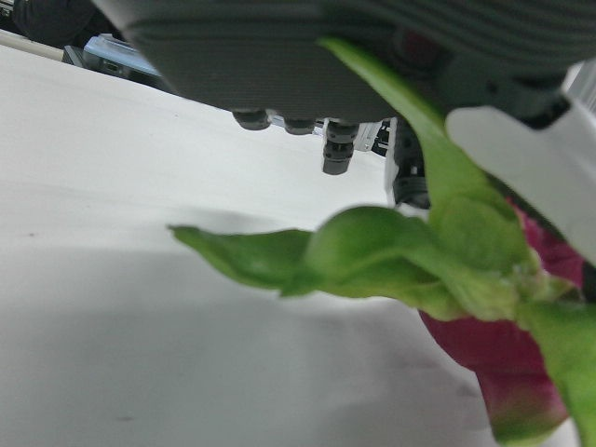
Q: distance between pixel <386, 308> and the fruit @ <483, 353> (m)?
0.109

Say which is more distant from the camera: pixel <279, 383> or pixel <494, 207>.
pixel <279, 383>

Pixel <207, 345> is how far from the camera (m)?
0.167

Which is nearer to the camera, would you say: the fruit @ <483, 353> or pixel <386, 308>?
fruit @ <483, 353>

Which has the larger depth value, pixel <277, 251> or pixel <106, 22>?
pixel <106, 22>

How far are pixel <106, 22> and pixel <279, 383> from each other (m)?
1.217

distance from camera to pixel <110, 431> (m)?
0.120

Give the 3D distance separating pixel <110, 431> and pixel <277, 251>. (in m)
0.068

